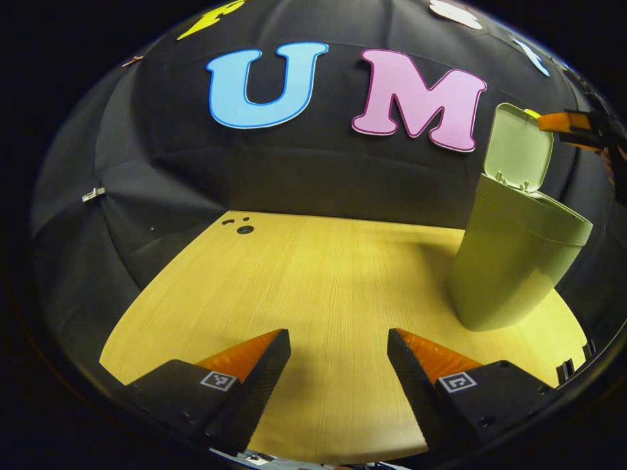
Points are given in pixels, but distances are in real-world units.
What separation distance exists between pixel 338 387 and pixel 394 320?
0.176 m

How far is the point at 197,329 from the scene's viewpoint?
29.8cm

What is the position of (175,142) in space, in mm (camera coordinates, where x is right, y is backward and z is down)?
(-460, -507, -337)

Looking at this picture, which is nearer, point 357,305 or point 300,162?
point 357,305

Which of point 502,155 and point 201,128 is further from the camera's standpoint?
point 201,128

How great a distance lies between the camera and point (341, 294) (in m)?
0.399

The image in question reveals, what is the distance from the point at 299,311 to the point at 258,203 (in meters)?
0.449

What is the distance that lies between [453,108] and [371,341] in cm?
64.9

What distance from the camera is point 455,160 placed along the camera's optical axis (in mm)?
453

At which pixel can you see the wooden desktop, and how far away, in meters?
(324, 274), 0.454 meters

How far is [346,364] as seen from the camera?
0.257m

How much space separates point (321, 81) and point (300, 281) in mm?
558

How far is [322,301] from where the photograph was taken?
38.2cm

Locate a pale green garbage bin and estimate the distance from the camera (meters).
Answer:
[510, 261], 0.194 meters

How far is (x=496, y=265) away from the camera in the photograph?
228 mm

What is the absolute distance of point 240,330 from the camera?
31.0cm

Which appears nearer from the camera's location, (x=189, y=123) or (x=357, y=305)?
(x=357, y=305)

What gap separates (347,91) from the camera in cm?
41.0

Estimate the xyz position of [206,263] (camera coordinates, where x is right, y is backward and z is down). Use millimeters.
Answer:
(-273, -475, 78)
